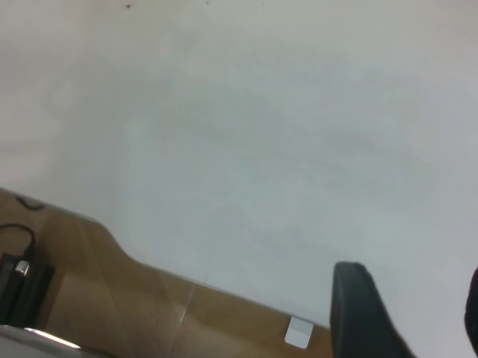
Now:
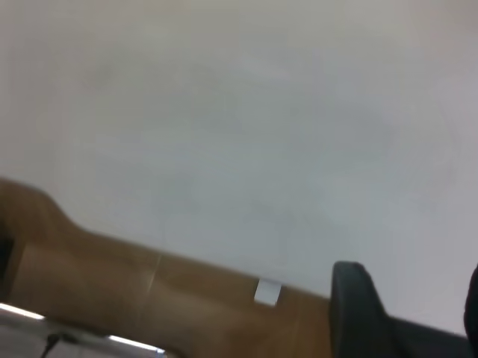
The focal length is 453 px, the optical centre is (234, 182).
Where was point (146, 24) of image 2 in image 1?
[197, 74]
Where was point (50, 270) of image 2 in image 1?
[86, 299]
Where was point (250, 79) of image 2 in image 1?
[291, 125]
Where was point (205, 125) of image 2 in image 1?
[247, 167]
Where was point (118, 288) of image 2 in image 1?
[150, 320]
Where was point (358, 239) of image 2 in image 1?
[394, 282]
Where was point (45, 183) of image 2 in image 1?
[99, 217]
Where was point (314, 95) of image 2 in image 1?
[352, 142]
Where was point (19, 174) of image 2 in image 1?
[76, 208]
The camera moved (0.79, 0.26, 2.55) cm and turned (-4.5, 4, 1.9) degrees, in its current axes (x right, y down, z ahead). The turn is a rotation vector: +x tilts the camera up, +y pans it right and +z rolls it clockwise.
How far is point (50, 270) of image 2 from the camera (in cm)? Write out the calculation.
Same point in image 1: (86, 299)
Lens distortion: small
Corrected for the turn = (86, 299) rotated by (4.5, -4, -1.9) degrees = (57, 270)
Disparity in x = 57 − 50 = 7 px, too small to triangulate
Depth ≈ 124.8 cm
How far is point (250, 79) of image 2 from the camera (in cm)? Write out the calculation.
Same point in image 1: (291, 125)
Lens distortion: small
Corrected for the turn = (291, 125) rotated by (4.5, -4, -1.9) degrees = (257, 88)
Disparity in y = 88 − 79 = 9 px, too small to triangulate
Depth ≈ 45.1 cm
